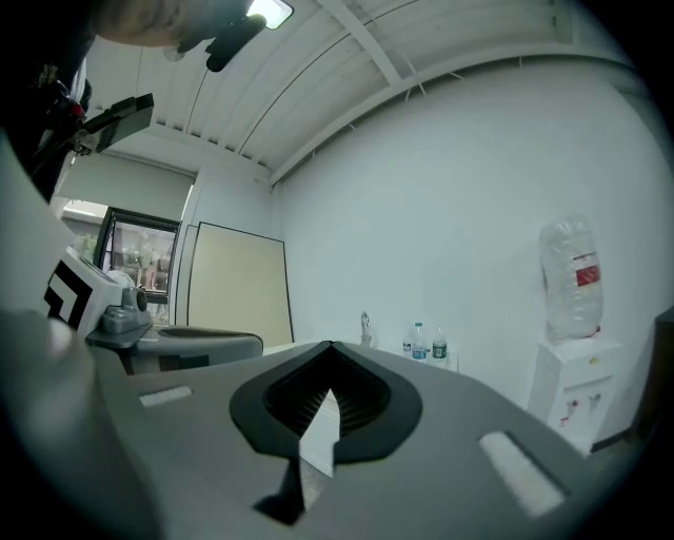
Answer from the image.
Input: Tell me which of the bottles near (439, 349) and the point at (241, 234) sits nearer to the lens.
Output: It looks like the bottles near (439, 349) is nearer.
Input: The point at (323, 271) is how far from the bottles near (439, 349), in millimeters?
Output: approx 968 millimeters
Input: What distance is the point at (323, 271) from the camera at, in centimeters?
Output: 130.1 centimeters or so.
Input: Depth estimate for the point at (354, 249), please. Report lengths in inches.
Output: 44.4 inches.
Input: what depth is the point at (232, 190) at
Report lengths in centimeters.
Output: It's about 162.7 centimeters away.
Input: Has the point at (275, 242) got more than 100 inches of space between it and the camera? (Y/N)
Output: N
